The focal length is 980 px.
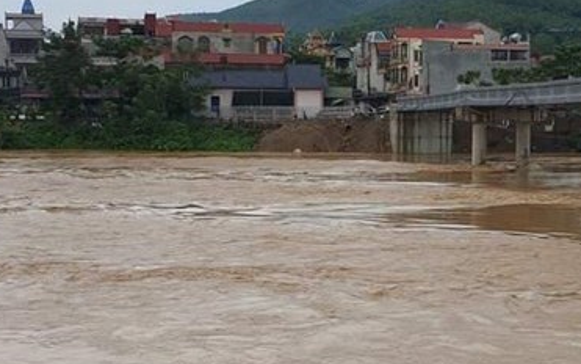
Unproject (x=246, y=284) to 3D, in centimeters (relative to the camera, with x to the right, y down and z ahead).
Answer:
(-79, 185, 1769)

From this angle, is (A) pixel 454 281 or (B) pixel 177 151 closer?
(A) pixel 454 281

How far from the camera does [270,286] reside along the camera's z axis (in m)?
17.5

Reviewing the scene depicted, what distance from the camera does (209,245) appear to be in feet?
74.7

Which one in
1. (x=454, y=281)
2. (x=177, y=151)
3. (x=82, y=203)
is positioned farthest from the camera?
(x=177, y=151)

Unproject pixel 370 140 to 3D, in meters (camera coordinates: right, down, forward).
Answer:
(5.98, -3.11, 73.68)

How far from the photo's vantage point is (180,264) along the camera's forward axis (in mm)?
19955

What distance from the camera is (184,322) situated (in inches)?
571

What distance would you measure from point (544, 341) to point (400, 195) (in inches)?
920

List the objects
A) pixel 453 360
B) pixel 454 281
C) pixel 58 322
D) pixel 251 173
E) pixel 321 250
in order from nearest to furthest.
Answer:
pixel 453 360
pixel 58 322
pixel 454 281
pixel 321 250
pixel 251 173

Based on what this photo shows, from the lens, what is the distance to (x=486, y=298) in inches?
643

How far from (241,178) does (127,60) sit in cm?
3484

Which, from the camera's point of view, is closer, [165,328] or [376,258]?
[165,328]

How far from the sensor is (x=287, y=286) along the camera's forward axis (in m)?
17.5

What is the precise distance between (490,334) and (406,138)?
5812 cm

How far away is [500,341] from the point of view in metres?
13.4

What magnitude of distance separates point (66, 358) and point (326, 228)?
47.0 feet

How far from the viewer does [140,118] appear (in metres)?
73.0

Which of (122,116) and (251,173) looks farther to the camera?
(122,116)

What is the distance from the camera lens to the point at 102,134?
244 feet

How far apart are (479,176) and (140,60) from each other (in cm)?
3876

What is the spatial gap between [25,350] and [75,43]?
62.7 m

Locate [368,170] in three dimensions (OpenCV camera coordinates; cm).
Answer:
(424, -63, 5330)
